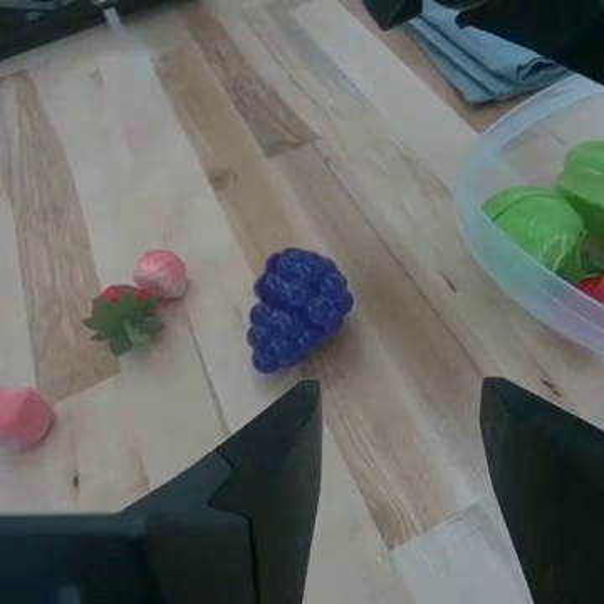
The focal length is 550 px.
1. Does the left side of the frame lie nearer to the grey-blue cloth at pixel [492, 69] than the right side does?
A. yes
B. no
B. no
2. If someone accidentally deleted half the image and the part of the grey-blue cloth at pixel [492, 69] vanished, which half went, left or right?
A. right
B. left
A. right
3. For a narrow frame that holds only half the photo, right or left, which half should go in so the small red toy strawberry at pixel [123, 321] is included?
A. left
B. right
A. left
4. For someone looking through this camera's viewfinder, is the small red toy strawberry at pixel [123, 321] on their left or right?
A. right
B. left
B. left
